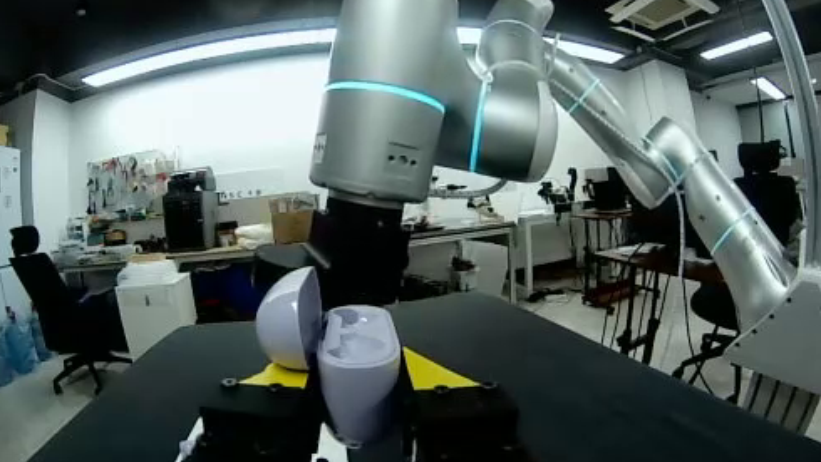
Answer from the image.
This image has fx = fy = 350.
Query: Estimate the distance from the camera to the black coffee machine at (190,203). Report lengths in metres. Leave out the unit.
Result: 2.524
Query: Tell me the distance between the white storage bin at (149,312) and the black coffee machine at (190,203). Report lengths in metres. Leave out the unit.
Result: 0.969
